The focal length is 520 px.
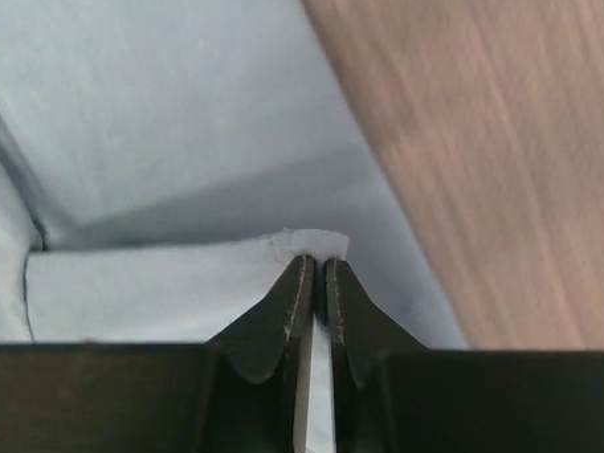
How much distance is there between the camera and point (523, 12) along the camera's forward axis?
0.630ft

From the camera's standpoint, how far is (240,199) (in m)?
0.209

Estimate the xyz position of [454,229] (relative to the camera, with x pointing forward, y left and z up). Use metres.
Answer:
(0.226, -0.068, -0.001)

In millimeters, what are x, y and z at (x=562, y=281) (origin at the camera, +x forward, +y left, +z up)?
(242, -125, -26)

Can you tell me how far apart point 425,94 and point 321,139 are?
1.78 inches

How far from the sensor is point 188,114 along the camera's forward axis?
0.635 feet

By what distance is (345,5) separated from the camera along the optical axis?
18.6cm

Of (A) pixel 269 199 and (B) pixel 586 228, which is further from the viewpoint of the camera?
(B) pixel 586 228

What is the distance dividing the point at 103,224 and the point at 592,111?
206mm

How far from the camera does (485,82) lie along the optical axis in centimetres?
20.1

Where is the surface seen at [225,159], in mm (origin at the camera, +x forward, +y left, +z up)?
(202, 29, 26)

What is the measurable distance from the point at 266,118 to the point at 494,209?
0.107m

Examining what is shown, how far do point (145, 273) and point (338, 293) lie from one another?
0.377ft

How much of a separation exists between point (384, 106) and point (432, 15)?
0.038 m

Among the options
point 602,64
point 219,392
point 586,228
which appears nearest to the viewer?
point 219,392

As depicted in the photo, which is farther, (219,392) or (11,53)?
(11,53)

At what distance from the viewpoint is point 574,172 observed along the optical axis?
0.221 metres

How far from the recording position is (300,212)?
21.4cm

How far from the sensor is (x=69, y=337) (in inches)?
8.40

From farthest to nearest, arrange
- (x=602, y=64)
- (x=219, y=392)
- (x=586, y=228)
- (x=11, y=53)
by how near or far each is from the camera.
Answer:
(x=586, y=228), (x=602, y=64), (x=11, y=53), (x=219, y=392)

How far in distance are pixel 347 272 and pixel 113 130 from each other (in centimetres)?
11.3

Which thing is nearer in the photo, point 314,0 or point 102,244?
point 314,0

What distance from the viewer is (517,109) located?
0.207 meters
